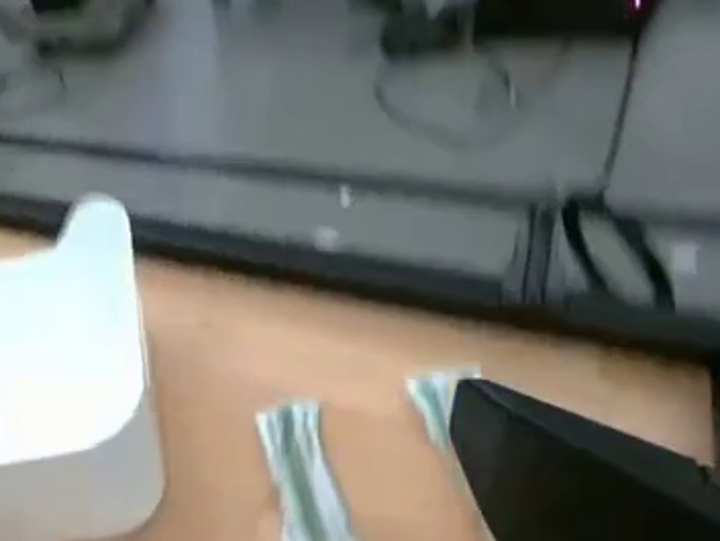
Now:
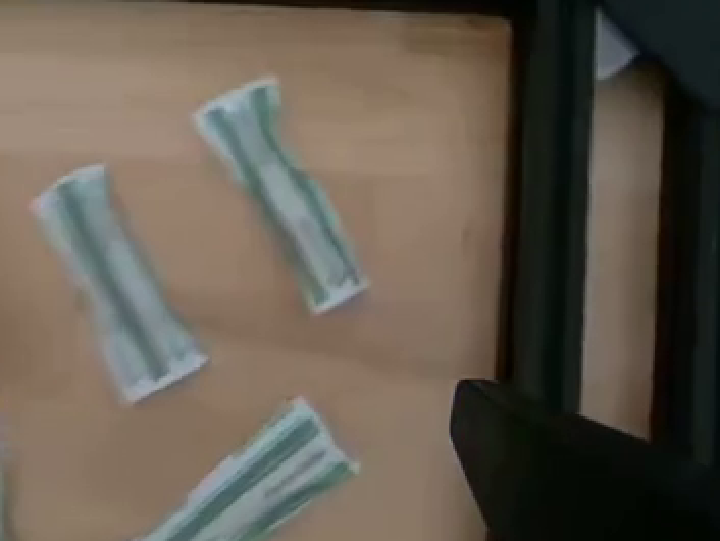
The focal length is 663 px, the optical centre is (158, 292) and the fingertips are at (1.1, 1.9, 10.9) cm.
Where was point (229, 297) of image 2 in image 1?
[410, 535]
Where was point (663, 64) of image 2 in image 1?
out of view
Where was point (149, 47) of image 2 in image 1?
[377, 333]
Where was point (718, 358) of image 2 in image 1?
out of view
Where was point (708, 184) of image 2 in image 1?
out of view
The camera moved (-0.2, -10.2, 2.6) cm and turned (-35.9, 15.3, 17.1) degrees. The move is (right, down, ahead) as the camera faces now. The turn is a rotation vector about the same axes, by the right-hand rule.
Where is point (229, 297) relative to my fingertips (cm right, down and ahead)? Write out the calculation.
In image 1: (410, 535)
Lens distortion: small
Without the rotation = (410, 535) rotated by (35.9, -15.3, -17.1) degrees = (214, 52)
Parallax in y = 52 - 297 = -245 px
Pixels from centre = 52 - 292 = -240 px
Depth = (focal length * move down - pixels from centre * move ahead) / parallax = (663 * (-10.2) - (-240) * 2.6) / (-245) = (-6762.6 - (-624)) / (-245) = -6138.6 / (-245) = 25.1 cm
Right of the camera = (x - centre x) * depth / focal length = (229 - 158) * 25.1 / 663 = 2.7 cm
Down from the camera = (y - centre y) * depth / focal length = (297 - 292) * 25.1 / 663 = 0.2 cm
From the fingertips = (right, down, depth) - fingertips = (2.7, 0.2, 25.1) - (1.1, 1.9, 10.9) = (1.6, -1.7, 14.2) cm
Between the fingers? no
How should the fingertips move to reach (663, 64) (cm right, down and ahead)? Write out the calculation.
In image 1: out of view, so can't triangulate
Depth by eye: about 22.6 cm
Right of the camera: about 17.5 cm
Down from the camera: about -7.9 cm
From the fingertips = (right, down, depth) - fingertips = (17.5, -7.9, 22.6) - (1.1, 1.9, 10.9) = (16.4, -9.8, 11.7) cm
Between the fingers? no
